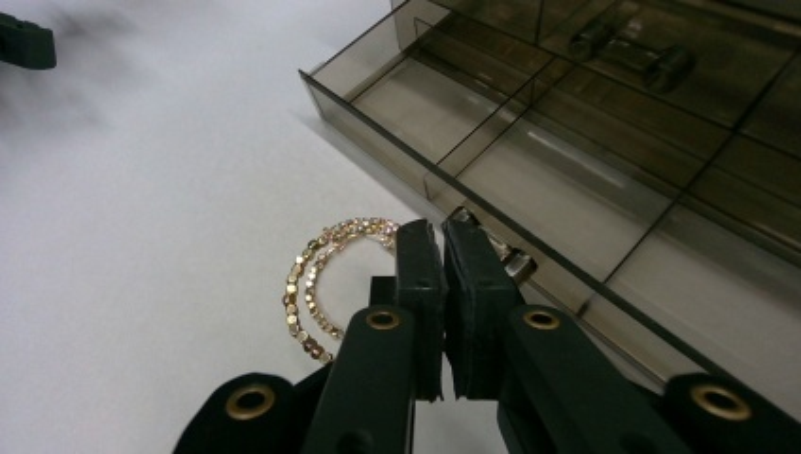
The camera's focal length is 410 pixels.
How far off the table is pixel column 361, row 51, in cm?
2.3 centimetres
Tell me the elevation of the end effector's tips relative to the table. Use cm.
4.1 centimetres
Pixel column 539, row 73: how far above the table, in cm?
2.5 centimetres
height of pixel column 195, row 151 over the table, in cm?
0.0 centimetres
